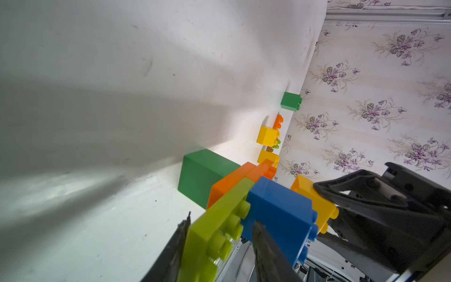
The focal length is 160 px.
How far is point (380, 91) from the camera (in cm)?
63.6
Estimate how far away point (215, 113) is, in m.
0.145
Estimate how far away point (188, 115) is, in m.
0.115
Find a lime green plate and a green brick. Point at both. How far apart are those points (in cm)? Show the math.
Lime green plate: pixel (219, 226), depth ~ 7.0 cm
Green brick: pixel (202, 176), depth ~ 12.4 cm
Difference across the image ~ 1.7 cm
Depth difference = 12.4 - 7.0 = 5.4 cm
Total distance = sqrt(difference across the image**2 + depth difference**2) = sqrt(1.7**2 + 5.4**2) = 5.7 cm
